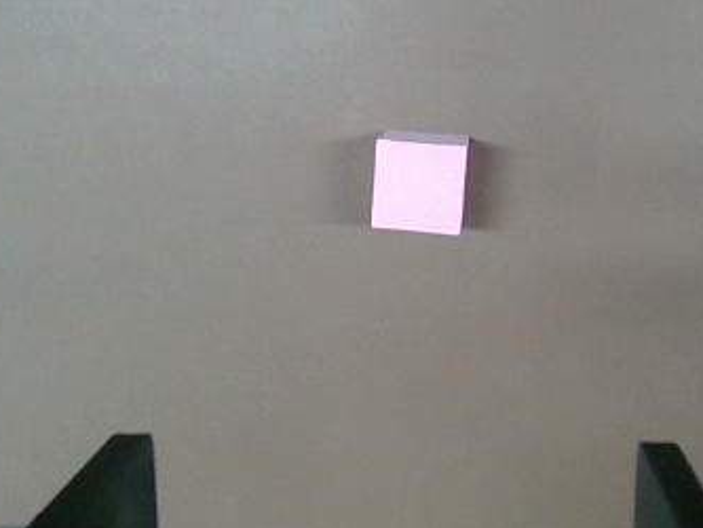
How wide is the pink cube at pixel (x=421, y=167), for grasping purposes? Reply in plain English.

I'd say 2.3 inches.

Where along the depth axis is the pink cube at pixel (x=421, y=167), counting from the camera? Reply in plain English.

Estimated at 21.4 inches.

